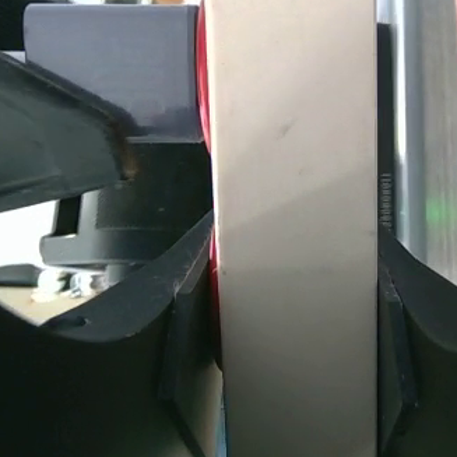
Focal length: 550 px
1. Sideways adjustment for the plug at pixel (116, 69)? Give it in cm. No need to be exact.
Left 4 centimeters
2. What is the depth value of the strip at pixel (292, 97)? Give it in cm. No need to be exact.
10 centimeters
